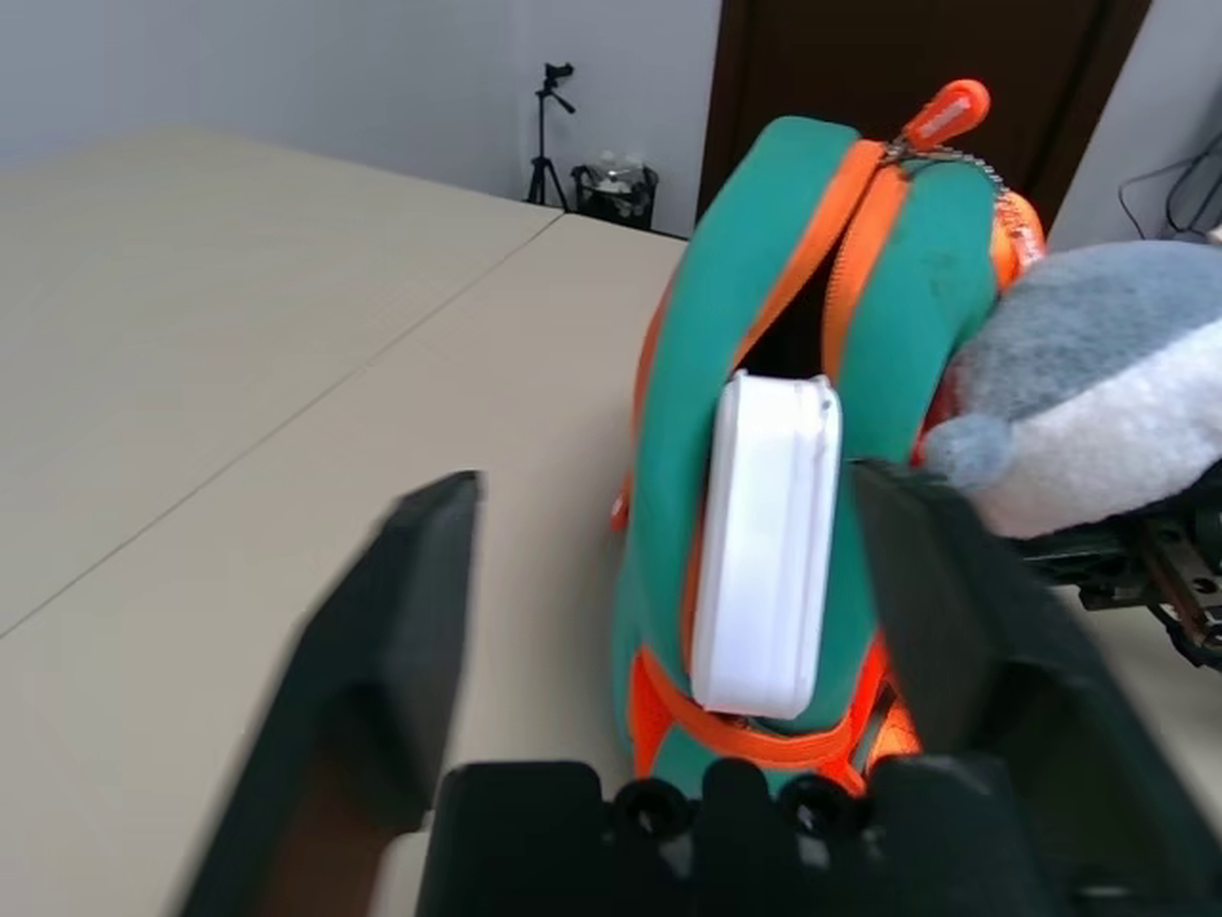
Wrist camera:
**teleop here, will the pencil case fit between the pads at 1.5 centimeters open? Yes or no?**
no

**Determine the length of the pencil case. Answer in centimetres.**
8.7

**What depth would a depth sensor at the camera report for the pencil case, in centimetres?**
18.3

